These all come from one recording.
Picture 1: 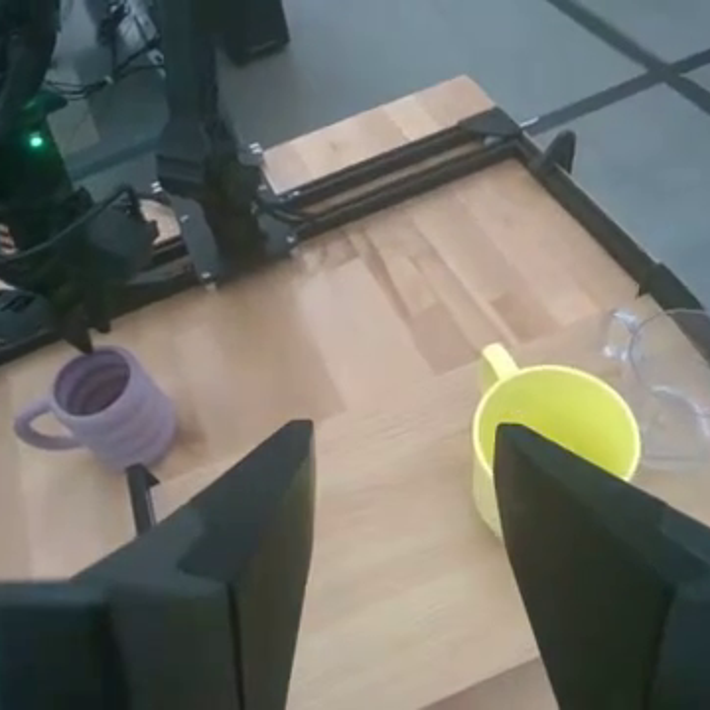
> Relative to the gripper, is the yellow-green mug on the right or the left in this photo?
right
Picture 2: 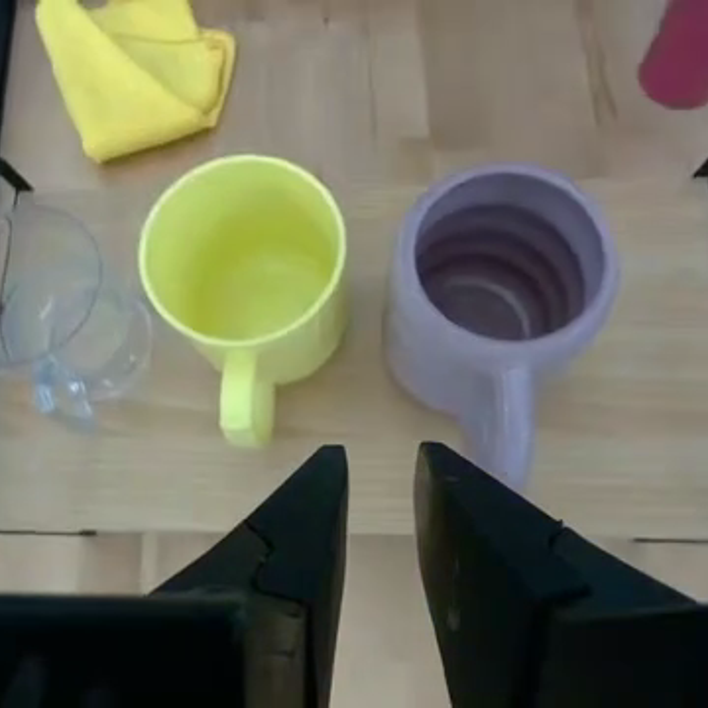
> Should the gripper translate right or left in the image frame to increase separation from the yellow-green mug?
right
